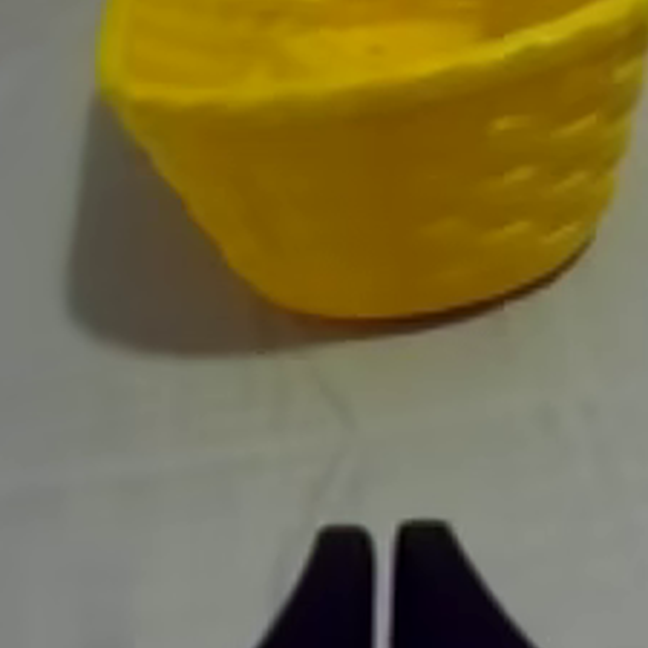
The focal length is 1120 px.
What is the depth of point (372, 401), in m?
0.390
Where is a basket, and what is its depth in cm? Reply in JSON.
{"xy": [393, 79], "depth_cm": 32.1}
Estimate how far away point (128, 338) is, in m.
0.436
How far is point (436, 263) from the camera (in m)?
0.385
